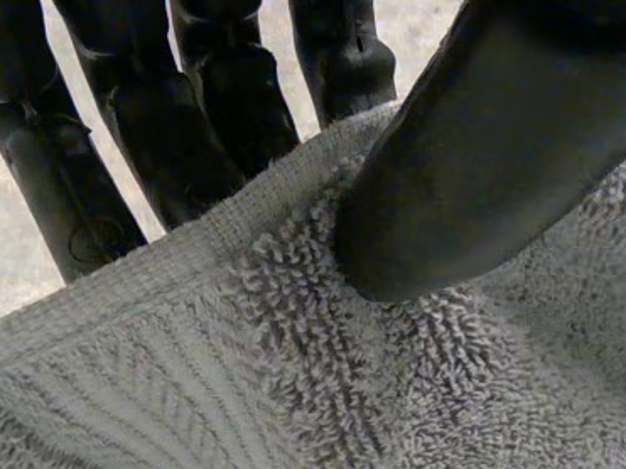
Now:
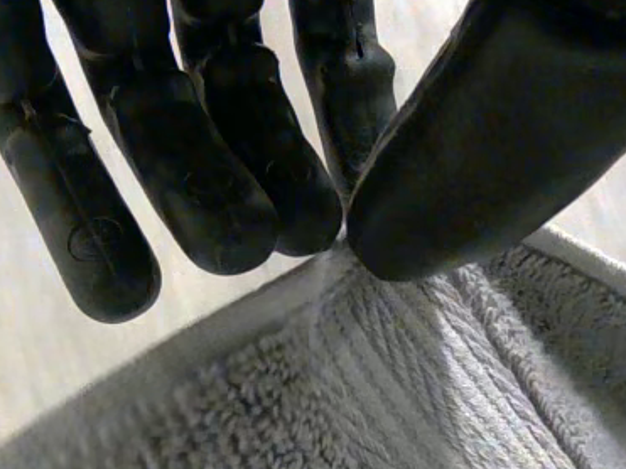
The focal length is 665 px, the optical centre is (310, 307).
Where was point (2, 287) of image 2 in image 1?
out of view
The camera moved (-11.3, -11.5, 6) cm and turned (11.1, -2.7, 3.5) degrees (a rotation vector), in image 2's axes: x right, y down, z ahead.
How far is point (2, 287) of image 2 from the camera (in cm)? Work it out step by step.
Match in image 1: out of view, so can't triangulate
Depth ≈ 49.2 cm
